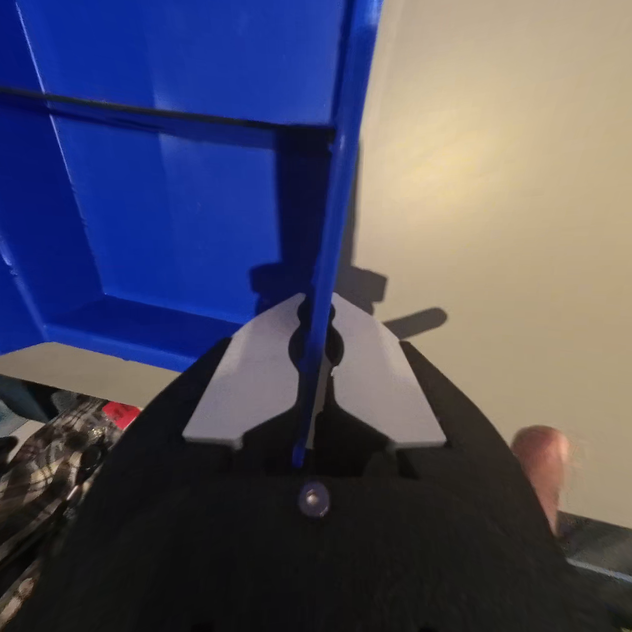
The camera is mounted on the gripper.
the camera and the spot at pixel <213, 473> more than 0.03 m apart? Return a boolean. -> true
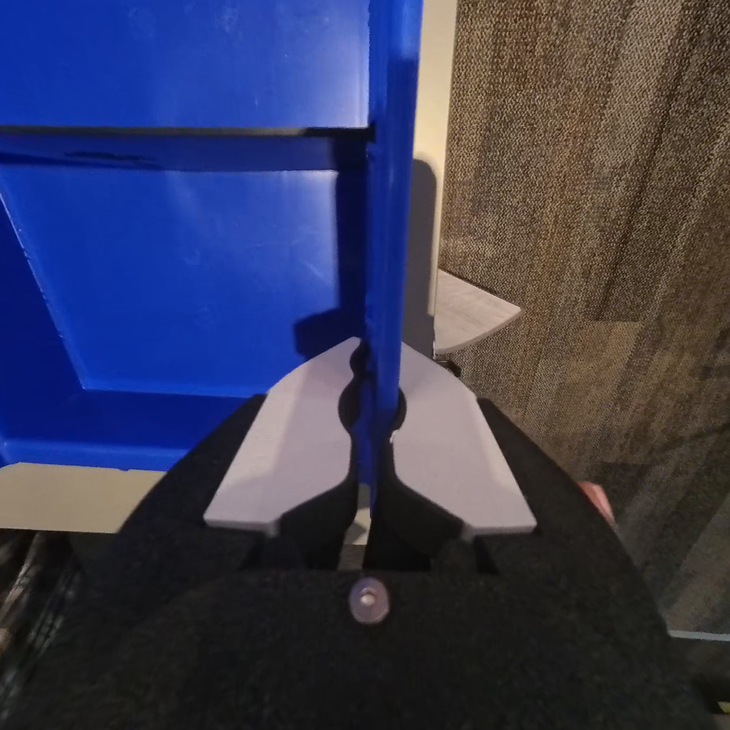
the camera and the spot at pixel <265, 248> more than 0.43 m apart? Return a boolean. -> false
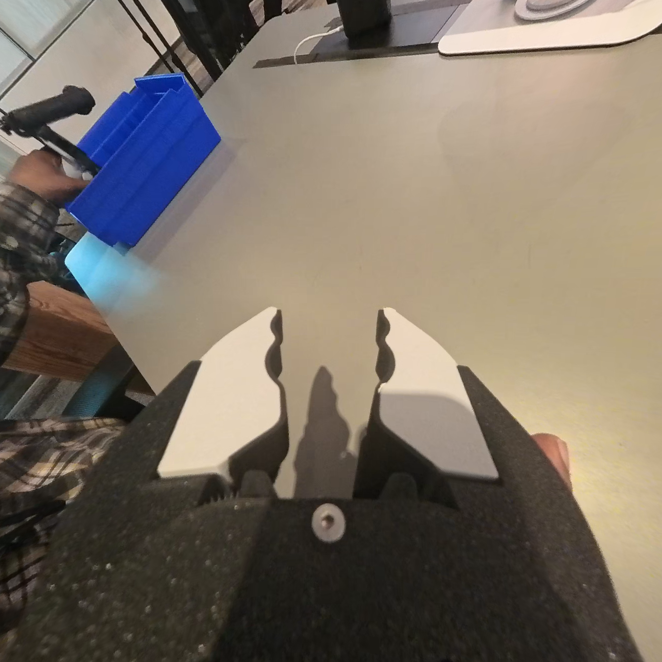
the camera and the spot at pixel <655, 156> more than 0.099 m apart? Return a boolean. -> true
